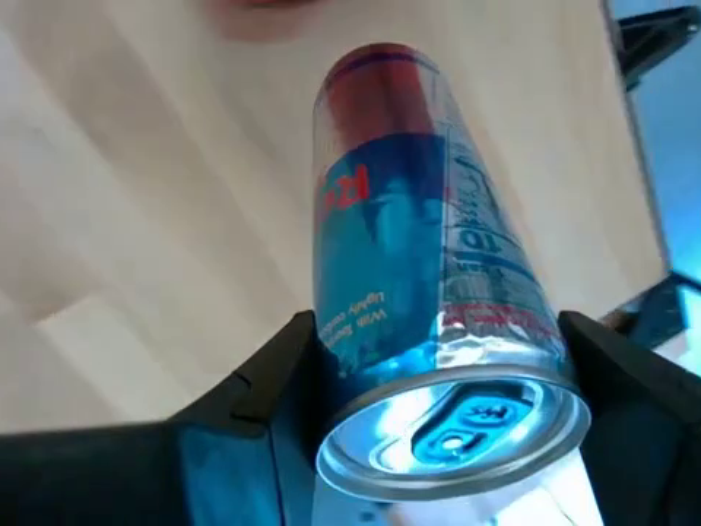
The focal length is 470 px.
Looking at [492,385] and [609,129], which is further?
[609,129]

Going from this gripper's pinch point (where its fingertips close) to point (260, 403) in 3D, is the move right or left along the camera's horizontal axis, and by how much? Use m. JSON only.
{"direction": "left", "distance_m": 0.033}

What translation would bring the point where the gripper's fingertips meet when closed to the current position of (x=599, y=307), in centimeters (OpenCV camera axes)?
(15.3, 1.2, 20.4)

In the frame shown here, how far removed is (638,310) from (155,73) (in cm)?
34.5

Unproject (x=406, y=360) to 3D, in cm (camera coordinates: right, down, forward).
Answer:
(0.9, 1.6, 7.6)

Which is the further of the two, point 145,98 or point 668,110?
point 668,110

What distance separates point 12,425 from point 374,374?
1.092 ft

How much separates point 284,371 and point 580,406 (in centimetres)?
5.4

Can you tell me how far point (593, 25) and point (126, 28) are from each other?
251mm

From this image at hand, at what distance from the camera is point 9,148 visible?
0.26 m

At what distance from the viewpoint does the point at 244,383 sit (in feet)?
0.25

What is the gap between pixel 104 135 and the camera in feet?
0.88

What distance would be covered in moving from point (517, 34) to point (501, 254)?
204 millimetres

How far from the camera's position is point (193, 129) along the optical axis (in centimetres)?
27.4

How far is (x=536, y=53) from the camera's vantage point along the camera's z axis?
0.25 meters

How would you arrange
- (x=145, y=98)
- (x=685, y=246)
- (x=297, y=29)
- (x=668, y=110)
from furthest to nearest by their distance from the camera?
(x=685, y=246), (x=668, y=110), (x=145, y=98), (x=297, y=29)

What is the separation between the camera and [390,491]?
0.10 metres

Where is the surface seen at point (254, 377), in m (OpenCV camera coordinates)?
(-0.015, 0.018, 0.077)

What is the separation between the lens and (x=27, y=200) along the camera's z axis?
27.2 cm

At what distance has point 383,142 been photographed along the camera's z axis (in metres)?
0.11

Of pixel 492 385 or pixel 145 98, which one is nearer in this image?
pixel 492 385

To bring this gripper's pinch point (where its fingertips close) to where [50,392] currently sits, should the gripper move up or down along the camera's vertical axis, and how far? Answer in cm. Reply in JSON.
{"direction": "down", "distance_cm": 6.3}

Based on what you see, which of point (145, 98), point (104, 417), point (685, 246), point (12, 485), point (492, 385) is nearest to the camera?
point (12, 485)

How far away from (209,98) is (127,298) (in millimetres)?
131

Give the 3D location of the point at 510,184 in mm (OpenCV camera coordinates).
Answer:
(95, -46, 271)

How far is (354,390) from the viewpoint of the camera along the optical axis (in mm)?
78

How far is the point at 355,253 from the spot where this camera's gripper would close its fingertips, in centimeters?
3.0
